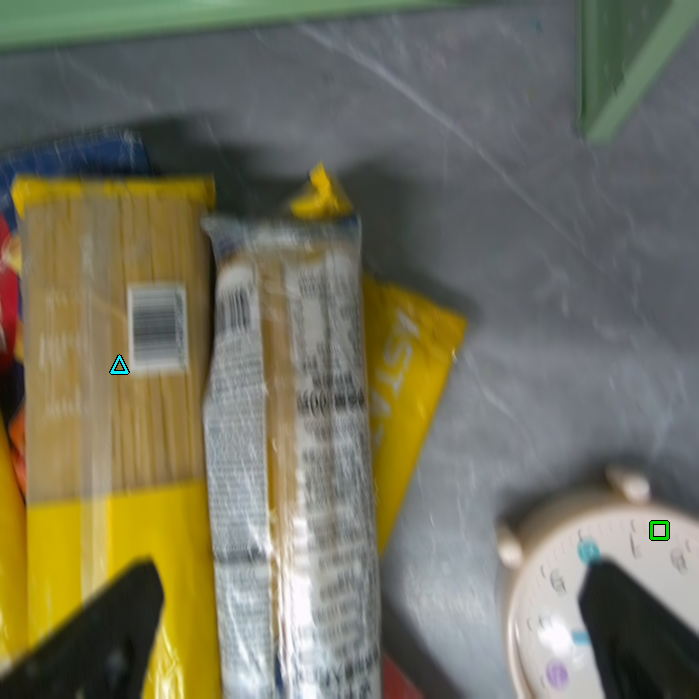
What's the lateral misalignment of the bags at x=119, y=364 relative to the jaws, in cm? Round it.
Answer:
left by 11 centimeters
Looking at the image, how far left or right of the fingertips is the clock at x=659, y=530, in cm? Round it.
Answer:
right by 14 centimeters
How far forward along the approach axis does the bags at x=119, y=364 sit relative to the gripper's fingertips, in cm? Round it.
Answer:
approximately 10 centimeters
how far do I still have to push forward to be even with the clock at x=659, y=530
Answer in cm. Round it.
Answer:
approximately 8 centimeters
